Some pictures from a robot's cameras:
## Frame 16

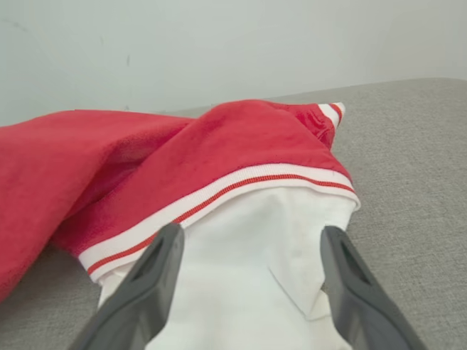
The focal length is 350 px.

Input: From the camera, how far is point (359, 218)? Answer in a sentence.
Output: In camera coordinates, point (359, 218) has a depth of 0.218 meters.
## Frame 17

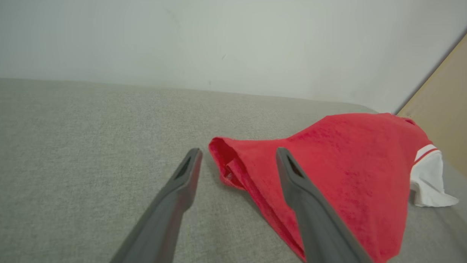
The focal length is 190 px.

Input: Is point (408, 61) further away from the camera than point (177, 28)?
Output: yes
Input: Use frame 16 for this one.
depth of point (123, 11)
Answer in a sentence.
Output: The photo places point (123, 11) at a depth of 0.563 meters.
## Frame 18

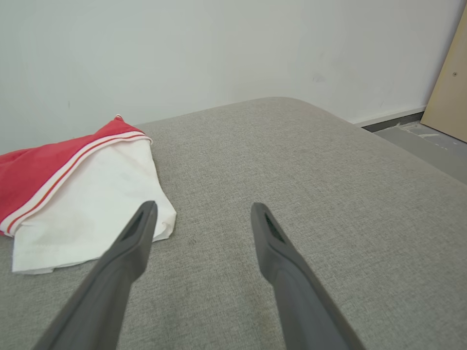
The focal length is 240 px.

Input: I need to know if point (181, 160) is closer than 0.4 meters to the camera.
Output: yes
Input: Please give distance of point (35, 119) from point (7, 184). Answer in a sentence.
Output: Point (35, 119) and point (7, 184) are 0.475 meters apart.
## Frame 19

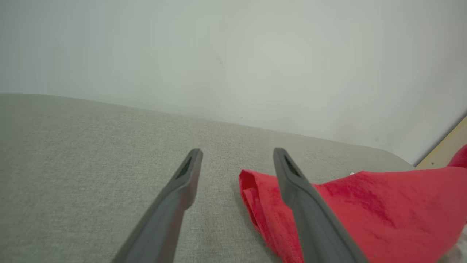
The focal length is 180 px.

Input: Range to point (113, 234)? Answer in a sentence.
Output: Point (113, 234) appears at a camera distance of 0.132 meters.
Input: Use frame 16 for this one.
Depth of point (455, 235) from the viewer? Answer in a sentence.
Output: Point (455, 235) is at a depth of 0.203 meters.
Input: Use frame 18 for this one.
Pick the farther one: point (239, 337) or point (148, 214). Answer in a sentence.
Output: Ranking point (239, 337) and point (148, 214) by depth, the farther comes out as point (239, 337).
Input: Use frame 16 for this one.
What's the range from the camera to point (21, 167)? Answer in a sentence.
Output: From the lens, point (21, 167) is about 0.177 meters away.
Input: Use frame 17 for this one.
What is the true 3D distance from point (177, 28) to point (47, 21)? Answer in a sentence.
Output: A straight line from point (177, 28) to point (47, 21) would be 0.278 meters long.
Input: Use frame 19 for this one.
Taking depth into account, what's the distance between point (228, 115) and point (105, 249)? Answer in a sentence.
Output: Point (105, 249) lies at a distance from point (228, 115) of about 0.537 meters.
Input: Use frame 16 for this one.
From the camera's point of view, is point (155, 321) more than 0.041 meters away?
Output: yes
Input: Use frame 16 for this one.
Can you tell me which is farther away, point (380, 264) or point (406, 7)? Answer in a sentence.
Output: Checking point (380, 264) against point (406, 7), the farther from the camera turns out to be point (406, 7).
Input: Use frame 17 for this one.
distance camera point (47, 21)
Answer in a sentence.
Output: Measured from the camera, point (47, 21) is 0.365 meters away.
